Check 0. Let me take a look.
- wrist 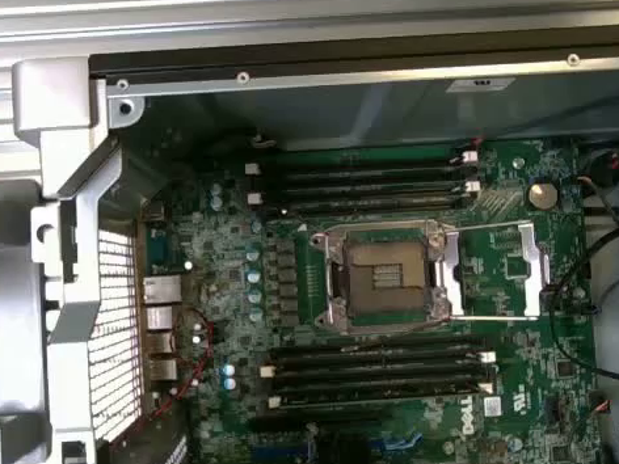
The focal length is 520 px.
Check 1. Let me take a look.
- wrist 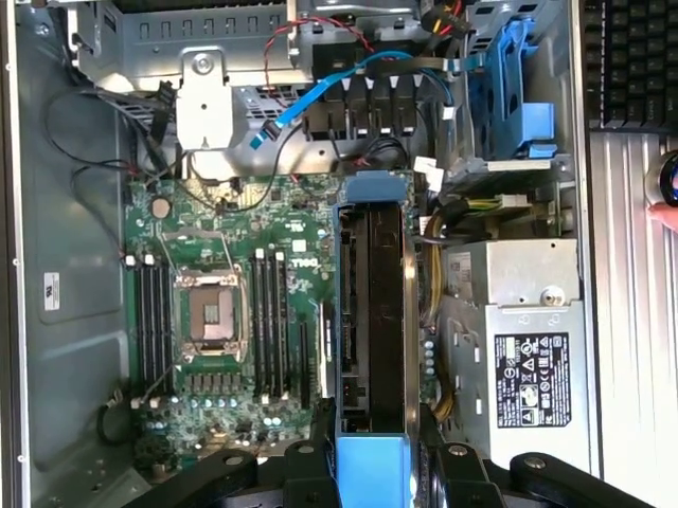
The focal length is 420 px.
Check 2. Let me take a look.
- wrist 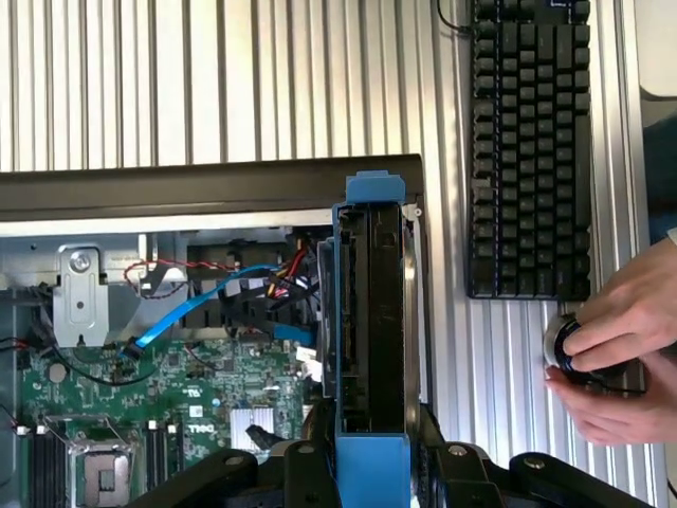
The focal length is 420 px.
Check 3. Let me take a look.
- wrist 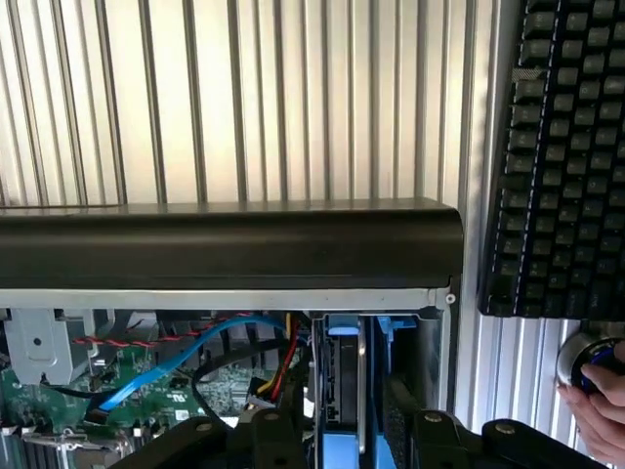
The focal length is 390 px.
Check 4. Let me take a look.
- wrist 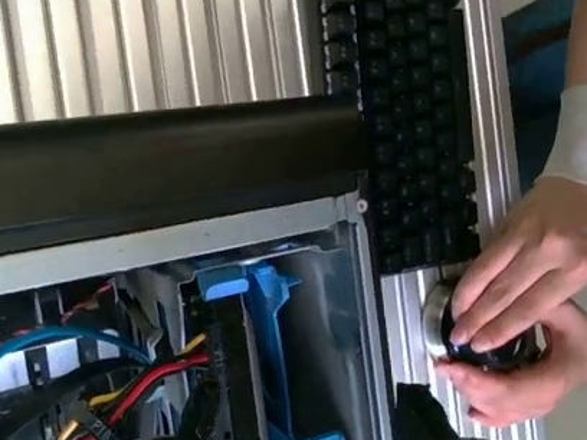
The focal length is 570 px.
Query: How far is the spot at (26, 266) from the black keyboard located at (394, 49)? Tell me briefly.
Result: About 30.0 cm, straight-line.
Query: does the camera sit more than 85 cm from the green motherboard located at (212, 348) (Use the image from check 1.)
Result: no
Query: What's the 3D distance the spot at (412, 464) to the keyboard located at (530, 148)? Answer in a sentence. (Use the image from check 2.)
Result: They're about 39.3 cm apart.
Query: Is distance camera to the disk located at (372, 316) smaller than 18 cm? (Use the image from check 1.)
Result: yes
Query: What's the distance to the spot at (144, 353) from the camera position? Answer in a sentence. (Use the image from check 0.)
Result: It's about 31.7 cm away.
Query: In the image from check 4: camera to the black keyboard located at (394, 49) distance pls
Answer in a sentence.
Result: I'd estimate 38.8 cm.
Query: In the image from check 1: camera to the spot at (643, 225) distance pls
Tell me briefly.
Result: Looks like 44.7 cm.
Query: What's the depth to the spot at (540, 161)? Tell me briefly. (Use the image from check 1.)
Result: Around 29.5 cm.
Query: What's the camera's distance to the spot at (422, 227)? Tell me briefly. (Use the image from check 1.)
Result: Maybe 38.3 cm.
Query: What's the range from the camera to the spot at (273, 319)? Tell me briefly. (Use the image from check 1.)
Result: Around 43.4 cm.
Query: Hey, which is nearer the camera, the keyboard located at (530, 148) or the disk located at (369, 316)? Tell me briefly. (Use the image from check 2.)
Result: Going with the disk.
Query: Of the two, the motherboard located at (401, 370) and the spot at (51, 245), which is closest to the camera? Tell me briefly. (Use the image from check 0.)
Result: Going with the spot at (51, 245).
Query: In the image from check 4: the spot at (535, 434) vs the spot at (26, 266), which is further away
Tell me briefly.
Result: The spot at (535, 434), I'd say.
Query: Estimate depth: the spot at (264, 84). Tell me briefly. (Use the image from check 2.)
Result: Depth: 47.0 cm.
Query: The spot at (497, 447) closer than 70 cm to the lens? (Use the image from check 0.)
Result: yes
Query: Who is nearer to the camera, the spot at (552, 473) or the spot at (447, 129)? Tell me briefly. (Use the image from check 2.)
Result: Looks like the spot at (552, 473).
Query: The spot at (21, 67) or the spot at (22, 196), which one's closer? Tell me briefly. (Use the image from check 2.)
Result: Looks like the spot at (22, 196).
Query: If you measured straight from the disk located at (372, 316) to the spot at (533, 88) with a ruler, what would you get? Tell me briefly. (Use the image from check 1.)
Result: approx 30.8 cm
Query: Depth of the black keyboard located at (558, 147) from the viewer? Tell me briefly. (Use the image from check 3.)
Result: Estimated at 30.3 cm.
